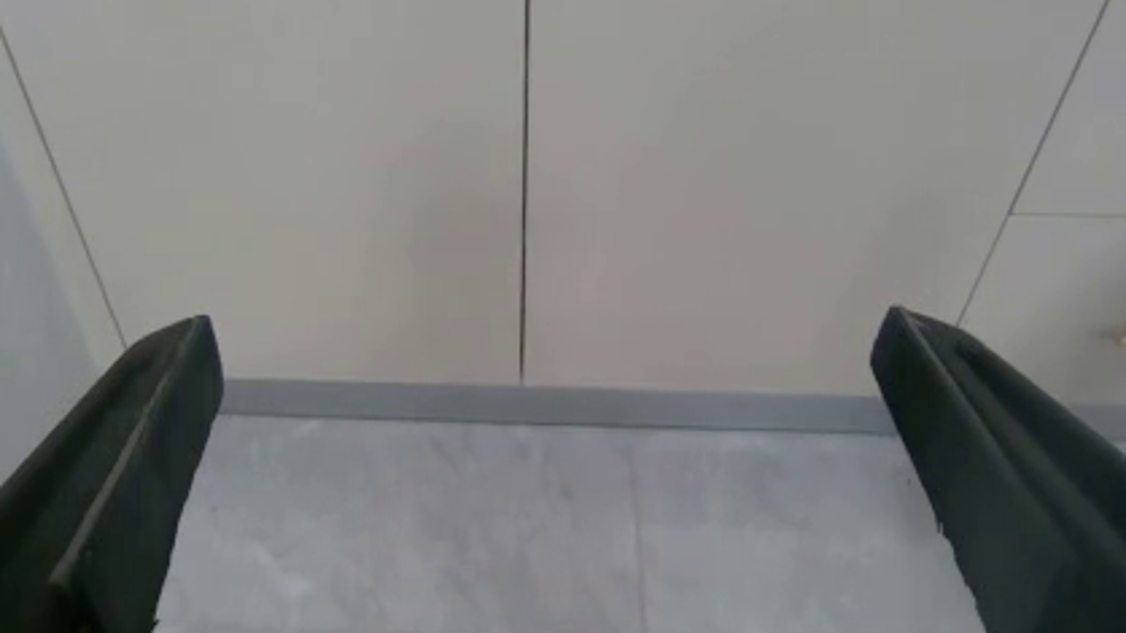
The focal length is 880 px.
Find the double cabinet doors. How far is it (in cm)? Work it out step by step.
Location: (760, 103)
Opposite edges: (49, 140), (1038, 140)
Apparent size = 1038 - 49 = 989 px
Actual size ≈ 84.1 cm
Distance = focal length * actual size / apparent size = 880 * 84.1 / 989 = 74.8 cm
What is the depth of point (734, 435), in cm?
106.0
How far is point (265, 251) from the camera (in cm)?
84.2
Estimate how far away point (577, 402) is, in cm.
104.9
